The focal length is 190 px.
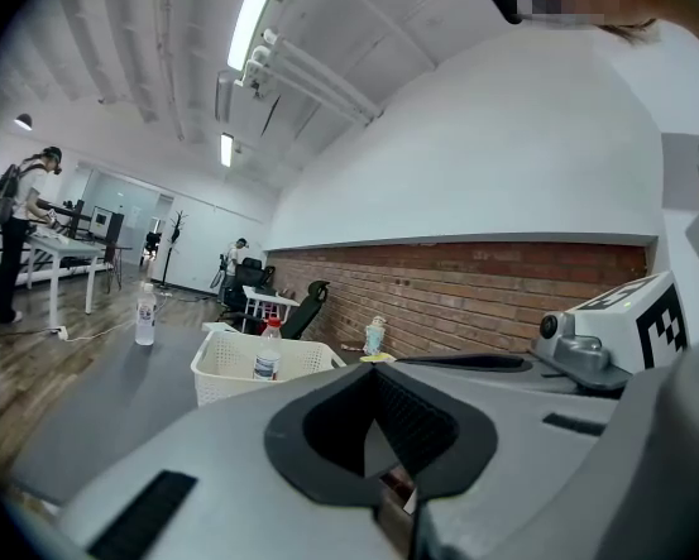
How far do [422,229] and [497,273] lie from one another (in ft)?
1.346

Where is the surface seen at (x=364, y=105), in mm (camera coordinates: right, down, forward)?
(106, -1658, 1415)

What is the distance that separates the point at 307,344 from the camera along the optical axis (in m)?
0.632

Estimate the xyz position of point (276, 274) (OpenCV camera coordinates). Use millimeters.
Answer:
(-1386, -88, 3540)

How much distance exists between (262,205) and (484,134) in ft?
16.726

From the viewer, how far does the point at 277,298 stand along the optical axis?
2.246 meters

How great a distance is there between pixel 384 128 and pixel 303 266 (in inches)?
70.97

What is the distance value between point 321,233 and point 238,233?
142.75 inches

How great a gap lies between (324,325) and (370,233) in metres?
0.954

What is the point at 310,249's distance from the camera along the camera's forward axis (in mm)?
2395

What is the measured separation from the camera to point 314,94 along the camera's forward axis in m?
1.361

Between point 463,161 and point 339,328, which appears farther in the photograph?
point 339,328

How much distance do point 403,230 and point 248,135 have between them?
283.9 cm

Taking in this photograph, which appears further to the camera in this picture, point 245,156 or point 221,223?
point 221,223

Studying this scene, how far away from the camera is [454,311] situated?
2.666 ft

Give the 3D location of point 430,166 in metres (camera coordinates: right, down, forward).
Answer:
(0.450, -0.648, 0.921)

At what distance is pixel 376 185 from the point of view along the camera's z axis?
1.306 meters

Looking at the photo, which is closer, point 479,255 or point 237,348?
point 237,348

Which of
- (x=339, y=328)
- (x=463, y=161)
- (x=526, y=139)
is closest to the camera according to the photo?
(x=526, y=139)

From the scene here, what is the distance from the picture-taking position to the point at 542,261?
526mm

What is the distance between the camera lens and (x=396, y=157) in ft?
3.883

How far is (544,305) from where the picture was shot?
50.4 centimetres

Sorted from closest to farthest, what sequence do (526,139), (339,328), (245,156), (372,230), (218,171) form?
1. (526,139)
2. (372,230)
3. (339,328)
4. (245,156)
5. (218,171)
